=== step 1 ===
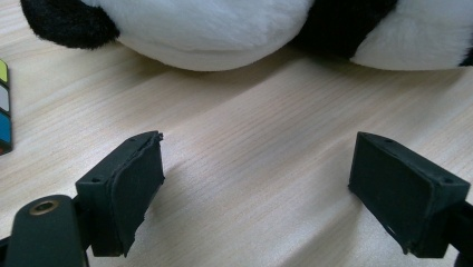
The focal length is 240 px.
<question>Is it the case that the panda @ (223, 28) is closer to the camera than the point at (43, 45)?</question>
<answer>yes</answer>
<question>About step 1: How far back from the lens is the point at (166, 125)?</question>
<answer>about 116 mm</answer>
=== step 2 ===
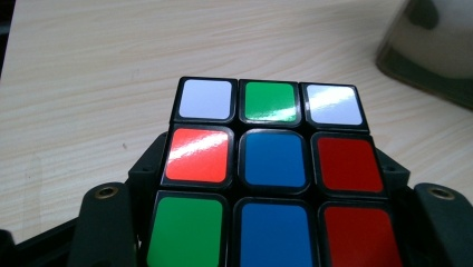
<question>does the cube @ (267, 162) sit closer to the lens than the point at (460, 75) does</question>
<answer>yes</answer>
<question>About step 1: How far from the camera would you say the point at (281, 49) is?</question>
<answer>about 140 mm</answer>
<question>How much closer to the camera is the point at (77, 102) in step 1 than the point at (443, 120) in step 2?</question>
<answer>107 mm</answer>
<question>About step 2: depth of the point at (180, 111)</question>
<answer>about 84 mm</answer>
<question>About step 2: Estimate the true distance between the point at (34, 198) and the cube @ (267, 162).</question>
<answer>about 168 mm</answer>
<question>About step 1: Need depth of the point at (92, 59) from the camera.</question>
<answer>about 136 mm</answer>
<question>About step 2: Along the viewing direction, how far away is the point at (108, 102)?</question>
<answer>about 208 mm</answer>
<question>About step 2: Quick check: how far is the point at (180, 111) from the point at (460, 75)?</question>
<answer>about 266 mm</answer>
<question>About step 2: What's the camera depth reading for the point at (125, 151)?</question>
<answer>about 182 mm</answer>
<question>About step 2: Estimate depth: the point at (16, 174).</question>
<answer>about 165 mm</answer>
